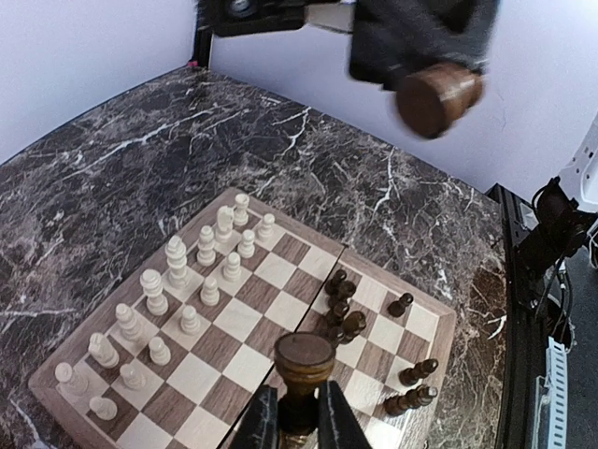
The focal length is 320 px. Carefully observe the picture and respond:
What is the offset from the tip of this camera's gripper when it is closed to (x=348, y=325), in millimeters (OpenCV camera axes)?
(42, 23, 147)

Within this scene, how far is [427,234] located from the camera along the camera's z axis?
0.41 metres

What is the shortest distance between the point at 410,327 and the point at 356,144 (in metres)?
0.34

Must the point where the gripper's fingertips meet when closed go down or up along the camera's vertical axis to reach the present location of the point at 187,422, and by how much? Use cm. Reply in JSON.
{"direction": "down", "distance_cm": 8.3}

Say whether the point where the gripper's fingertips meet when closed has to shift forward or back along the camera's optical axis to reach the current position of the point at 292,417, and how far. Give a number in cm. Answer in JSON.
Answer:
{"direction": "back", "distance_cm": 2.3}

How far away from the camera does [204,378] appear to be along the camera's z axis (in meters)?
0.21

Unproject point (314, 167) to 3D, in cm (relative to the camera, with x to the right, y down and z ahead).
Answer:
(3.3, -8.3, 45.3)

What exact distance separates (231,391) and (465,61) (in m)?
0.24

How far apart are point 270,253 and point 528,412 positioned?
13.72 inches

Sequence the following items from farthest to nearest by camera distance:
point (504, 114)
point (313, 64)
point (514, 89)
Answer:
1. point (313, 64)
2. point (504, 114)
3. point (514, 89)

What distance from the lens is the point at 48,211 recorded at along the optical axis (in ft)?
0.98

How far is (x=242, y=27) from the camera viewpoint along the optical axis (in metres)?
0.14

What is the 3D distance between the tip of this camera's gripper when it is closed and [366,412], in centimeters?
16.6

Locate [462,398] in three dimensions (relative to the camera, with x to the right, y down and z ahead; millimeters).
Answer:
(174, 175, 260)

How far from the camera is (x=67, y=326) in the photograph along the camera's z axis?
0.23m

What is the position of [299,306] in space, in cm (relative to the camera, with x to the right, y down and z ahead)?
(0.7, 6.9, 27.2)

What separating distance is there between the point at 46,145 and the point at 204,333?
0.38 meters

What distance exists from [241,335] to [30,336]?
198 millimetres

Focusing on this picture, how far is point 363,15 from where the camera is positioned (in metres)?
0.11

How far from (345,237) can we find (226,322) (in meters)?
0.18

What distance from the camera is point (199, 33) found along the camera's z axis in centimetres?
63.6

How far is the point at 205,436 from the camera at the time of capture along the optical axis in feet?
0.60

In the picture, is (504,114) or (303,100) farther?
(303,100)

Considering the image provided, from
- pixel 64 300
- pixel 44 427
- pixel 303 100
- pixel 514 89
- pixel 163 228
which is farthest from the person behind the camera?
pixel 303 100

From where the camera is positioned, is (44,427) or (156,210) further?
(156,210)

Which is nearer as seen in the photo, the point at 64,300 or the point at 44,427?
the point at 44,427

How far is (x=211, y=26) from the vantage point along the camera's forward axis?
13.4 cm
